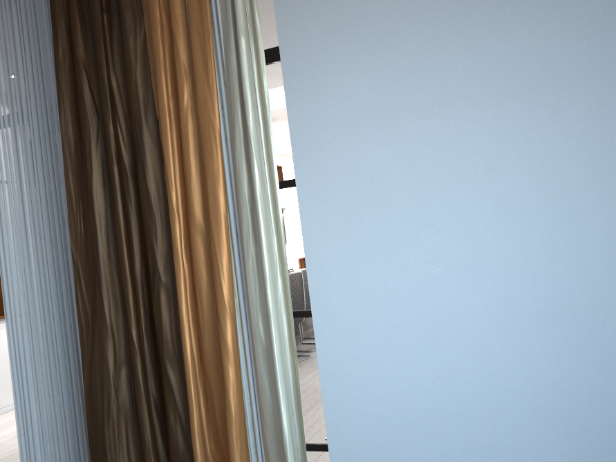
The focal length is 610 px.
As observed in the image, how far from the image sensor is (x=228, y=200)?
7.18 ft

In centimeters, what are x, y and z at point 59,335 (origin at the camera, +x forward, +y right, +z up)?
(249, -102, -43)

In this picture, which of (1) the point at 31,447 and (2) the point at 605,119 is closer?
(2) the point at 605,119

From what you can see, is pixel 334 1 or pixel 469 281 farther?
pixel 334 1

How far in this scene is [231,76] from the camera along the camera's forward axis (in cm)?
214

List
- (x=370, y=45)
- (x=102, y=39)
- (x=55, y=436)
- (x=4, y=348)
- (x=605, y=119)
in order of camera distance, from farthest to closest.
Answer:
(x=4, y=348) > (x=55, y=436) > (x=102, y=39) > (x=370, y=45) > (x=605, y=119)

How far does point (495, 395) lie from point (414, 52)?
1128mm

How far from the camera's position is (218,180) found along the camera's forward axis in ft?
7.00

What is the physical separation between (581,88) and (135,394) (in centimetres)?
179

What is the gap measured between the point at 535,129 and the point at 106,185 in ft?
4.98

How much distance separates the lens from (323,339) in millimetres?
2142

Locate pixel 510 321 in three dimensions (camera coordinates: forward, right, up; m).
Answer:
(1.92, 0.63, -0.28)

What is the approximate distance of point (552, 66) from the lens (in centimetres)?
186

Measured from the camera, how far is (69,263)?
248 centimetres

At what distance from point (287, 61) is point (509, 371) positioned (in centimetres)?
127

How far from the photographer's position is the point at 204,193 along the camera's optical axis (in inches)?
86.6

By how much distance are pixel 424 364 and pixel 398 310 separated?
19 centimetres

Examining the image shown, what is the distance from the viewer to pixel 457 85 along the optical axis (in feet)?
6.41

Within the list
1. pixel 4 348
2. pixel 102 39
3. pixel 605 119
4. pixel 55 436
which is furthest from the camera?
pixel 4 348

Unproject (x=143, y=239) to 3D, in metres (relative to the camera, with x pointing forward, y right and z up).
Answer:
(2.29, -0.62, -0.03)

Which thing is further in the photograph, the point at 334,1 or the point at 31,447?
the point at 31,447

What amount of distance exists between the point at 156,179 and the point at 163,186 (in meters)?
0.04

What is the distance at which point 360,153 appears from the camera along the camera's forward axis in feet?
6.80
